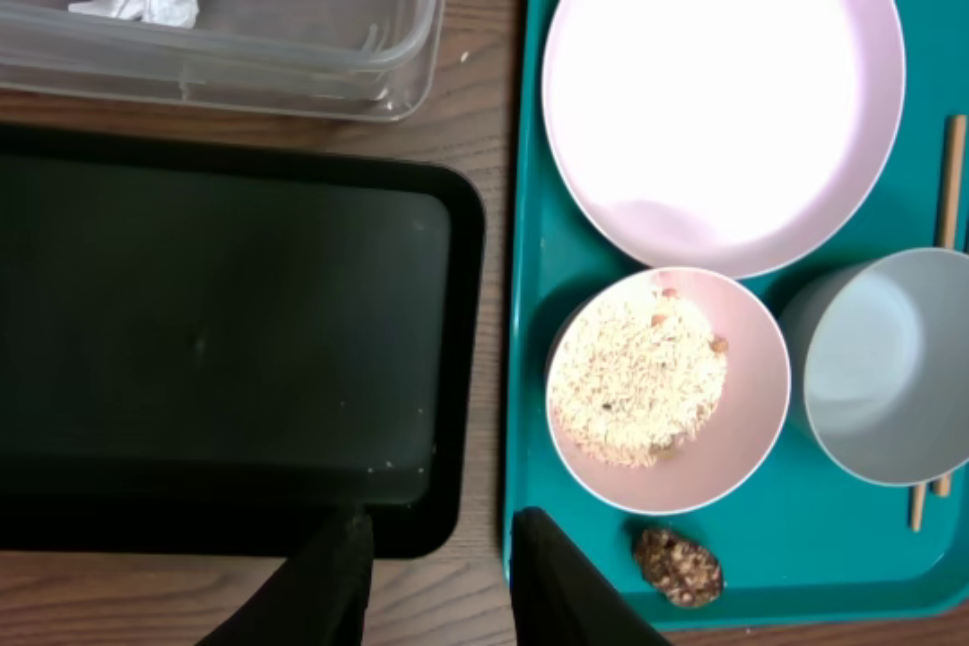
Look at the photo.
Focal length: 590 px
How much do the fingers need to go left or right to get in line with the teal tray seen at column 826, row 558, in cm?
Right 23.3 centimetres.
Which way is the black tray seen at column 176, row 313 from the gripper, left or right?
Left.
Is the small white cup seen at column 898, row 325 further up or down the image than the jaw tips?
Up.
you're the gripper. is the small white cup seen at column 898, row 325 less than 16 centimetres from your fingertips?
No.
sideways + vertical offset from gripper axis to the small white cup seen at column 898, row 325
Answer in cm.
Right 25.8 centimetres / down 7.2 centimetres.
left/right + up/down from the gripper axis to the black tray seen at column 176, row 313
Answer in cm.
Left 13.2 centimetres / down 4.9 centimetres.
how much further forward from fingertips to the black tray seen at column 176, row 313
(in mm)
Around 191 millimetres.
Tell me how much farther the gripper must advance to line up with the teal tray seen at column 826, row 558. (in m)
Around 0.182 metres.
